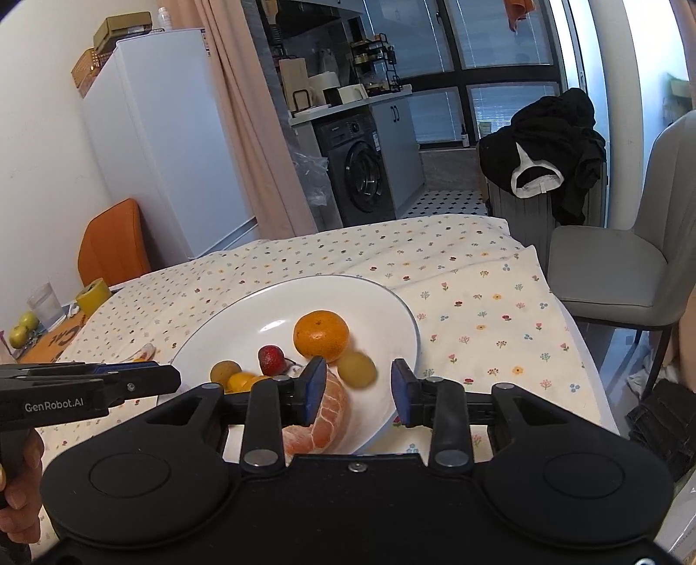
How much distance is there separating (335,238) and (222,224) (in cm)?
81.2

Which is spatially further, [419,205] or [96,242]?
[419,205]

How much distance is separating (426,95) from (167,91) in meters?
2.113

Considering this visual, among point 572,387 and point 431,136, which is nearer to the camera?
point 572,387

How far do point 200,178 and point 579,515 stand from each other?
47.54 inches

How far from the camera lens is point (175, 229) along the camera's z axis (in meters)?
0.971

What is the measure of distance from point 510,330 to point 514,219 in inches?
36.44

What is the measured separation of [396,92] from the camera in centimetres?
217.2

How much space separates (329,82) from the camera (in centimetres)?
179.5

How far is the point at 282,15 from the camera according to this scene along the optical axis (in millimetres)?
1261

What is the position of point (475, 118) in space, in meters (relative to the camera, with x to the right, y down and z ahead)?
(0.934, -1.342, 2.201)

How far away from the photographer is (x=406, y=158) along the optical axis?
2.305 m

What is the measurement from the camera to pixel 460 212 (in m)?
2.158

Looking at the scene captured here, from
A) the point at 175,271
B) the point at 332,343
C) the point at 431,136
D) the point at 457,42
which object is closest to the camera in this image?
the point at 332,343

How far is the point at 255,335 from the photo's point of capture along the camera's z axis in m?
0.286

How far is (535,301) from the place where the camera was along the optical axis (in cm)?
24.7

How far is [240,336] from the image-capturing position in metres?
0.283

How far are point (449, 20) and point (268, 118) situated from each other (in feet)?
6.093

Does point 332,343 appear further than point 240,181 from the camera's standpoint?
No

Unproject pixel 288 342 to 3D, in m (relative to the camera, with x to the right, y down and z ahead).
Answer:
(-0.060, 0.047, 0.276)

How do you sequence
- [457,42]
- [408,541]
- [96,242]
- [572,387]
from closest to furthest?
[408,541] < [572,387] < [96,242] < [457,42]

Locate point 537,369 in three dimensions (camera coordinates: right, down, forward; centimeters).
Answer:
(12.3, 5.6, 19.3)

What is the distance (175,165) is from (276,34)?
95.0cm
